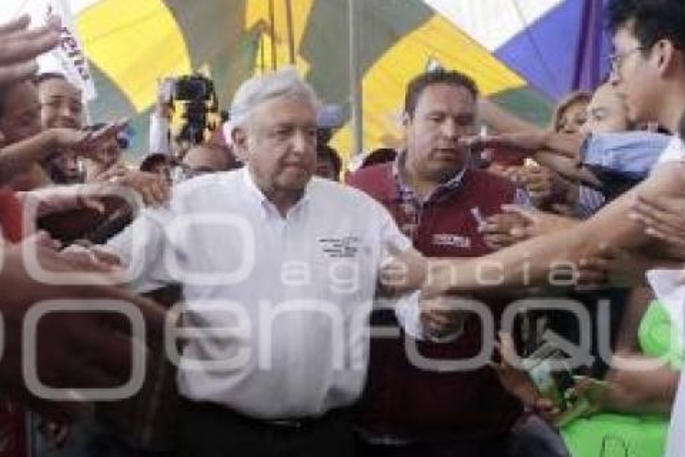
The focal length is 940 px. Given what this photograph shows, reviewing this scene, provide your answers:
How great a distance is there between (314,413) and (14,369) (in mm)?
1904

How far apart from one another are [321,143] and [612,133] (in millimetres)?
2048

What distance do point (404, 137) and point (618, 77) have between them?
96 centimetres

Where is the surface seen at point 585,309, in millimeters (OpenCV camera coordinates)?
(716, 238, 2792)

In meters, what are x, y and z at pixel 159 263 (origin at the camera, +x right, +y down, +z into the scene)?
(-0.54, 0.10, 2.76)

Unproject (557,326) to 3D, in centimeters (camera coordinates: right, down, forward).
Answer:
(66, 30, 290)

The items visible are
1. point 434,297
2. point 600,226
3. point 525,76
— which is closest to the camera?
point 600,226

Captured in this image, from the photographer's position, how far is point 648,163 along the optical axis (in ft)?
8.59

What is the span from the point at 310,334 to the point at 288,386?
0.52 feet

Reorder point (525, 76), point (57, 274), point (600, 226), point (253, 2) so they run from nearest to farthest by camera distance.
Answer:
point (57, 274) → point (600, 226) → point (525, 76) → point (253, 2)

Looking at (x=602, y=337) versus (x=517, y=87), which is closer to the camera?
(x=602, y=337)

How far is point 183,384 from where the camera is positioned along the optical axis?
2620 mm

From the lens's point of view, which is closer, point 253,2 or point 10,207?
point 10,207

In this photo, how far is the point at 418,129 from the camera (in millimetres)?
3153

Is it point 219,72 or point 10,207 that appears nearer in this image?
point 10,207

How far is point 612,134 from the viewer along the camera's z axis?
8.97ft

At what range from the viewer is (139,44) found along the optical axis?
39.4 feet

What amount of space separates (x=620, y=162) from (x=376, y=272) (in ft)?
2.54

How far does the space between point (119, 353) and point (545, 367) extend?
65.1 inches

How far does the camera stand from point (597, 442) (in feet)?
7.16

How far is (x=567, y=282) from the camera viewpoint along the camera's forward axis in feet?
7.83

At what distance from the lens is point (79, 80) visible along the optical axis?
4130mm

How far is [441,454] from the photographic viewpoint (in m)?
2.80
